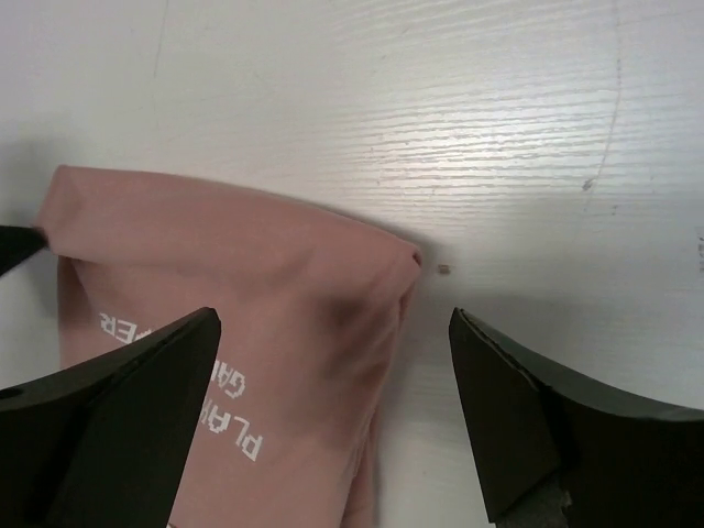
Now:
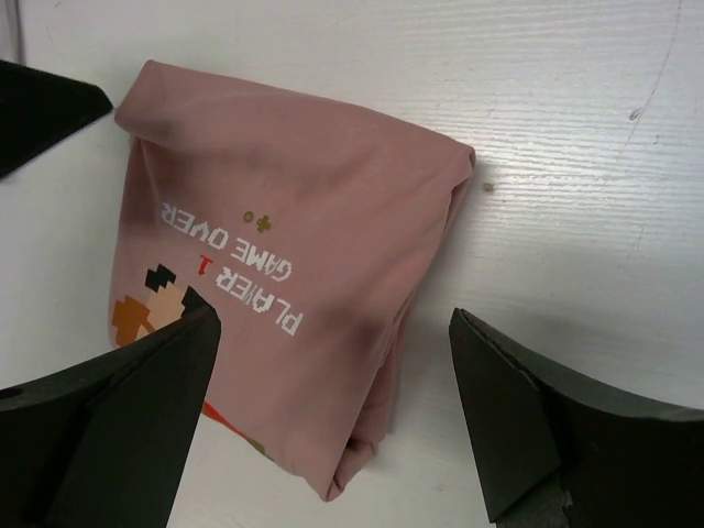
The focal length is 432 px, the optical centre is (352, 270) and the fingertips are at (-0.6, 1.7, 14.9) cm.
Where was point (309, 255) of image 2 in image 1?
[261, 367]
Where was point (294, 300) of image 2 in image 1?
[252, 419]
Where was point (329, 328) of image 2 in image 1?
[292, 450]
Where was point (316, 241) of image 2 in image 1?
[266, 351]
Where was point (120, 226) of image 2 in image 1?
[60, 335]
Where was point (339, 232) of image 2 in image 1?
[288, 341]
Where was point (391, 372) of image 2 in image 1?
[367, 477]
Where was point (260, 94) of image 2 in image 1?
[183, 192]
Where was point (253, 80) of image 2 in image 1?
[174, 173]
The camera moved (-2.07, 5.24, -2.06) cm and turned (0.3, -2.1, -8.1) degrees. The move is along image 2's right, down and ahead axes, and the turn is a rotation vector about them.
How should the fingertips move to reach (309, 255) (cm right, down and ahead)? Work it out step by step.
In image 1: (261, 367)
Lens distortion: small
Corrected for the turn = (261, 367) rotated by (-0.3, 2.1, 8.1) degrees = (264, 356)
Parallax in y = 356 - 255 = 101 px
Pixels from centre = 356 - 270 = 86 px
Depth = (focal length · move down - pixels from centre · move ahead) / parallax = (432 · 5.24 - 86 · (-2.06)) / 101 = (2263.68 - (-177.16)) / 101 = 2440.84 / 101 = 24.2 cm
Right of the camera = (x - centre x) · depth / focal length = (309 - 352) · 24.2 / 432 = -2.4 cm
Down from the camera = (y - centre y) · depth / focal length = (255 - 270) · 24.2 / 432 = -0.8 cm
Offset = (right, down, depth) - fingertips = (-2.4, -0.8, 24.2) - (-0.6, 1.7, 14.9) = (-1.8, -2.5, 9.3) cm
Between the fingers? no
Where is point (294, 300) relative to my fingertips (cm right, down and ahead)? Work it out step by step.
In image 1: (252, 419)
Lens distortion: small
Corrected for the turn = (252, 419) rotated by (-0.3, 2.1, 8.1) degrees = (248, 406)
Parallax in y = 406 - 300 = 106 px
Pixels from centre = 406 - 270 = 136 px
Depth = (focal length · move down - pixels from centre · move ahead) / parallax = (432 · 5.24 - 136 · (-2.06)) / 106 = (2263.68 - (-280.16)) / 106 = 2543.84 / 106 = 24.0 cm
Right of the camera = (x - centre x) · depth / focal length = (294 - 352) · 24.0 / 432 = -3.2 cm
Down from the camera = (y - centre y) · depth / focal length = (300 - 270) · 24.0 / 432 = 1.7 cm
Offset = (right, down, depth) - fingertips = (-3.2, 1.7, 24.0) - (-0.6, 1.7, 14.9) = (-2.6, 0.0, 9.1) cm
Between the fingers? no
